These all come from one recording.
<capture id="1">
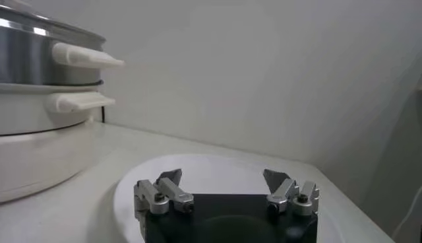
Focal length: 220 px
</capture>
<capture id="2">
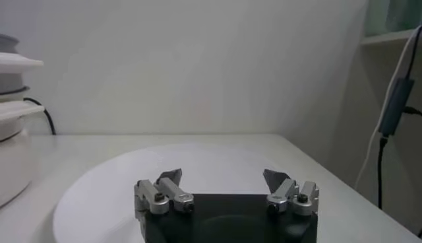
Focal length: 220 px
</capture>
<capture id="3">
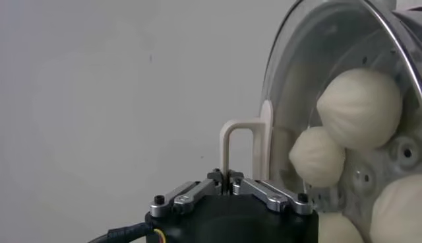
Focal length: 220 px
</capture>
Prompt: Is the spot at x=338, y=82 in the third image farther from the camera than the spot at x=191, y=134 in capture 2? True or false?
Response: false

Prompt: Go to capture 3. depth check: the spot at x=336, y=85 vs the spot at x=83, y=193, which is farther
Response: the spot at x=83, y=193

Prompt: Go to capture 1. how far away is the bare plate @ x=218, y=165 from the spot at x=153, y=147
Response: 6.9in

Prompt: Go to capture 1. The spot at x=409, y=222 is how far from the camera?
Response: 21.5in

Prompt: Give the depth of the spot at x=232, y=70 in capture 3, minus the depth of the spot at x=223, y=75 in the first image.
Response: -3.1in

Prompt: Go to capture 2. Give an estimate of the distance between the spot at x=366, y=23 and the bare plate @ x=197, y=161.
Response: 22.7in

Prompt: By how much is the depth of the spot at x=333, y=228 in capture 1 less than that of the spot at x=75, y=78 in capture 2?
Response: 9.7in

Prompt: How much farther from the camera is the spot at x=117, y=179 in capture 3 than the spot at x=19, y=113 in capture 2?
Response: 11.2in

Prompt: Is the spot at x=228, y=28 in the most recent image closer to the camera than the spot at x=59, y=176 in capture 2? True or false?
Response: false

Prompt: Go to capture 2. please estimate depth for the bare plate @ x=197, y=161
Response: 16.4in

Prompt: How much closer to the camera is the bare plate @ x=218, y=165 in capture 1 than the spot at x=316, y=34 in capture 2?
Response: 4.9in

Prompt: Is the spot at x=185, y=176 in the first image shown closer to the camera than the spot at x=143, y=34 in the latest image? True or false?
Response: true

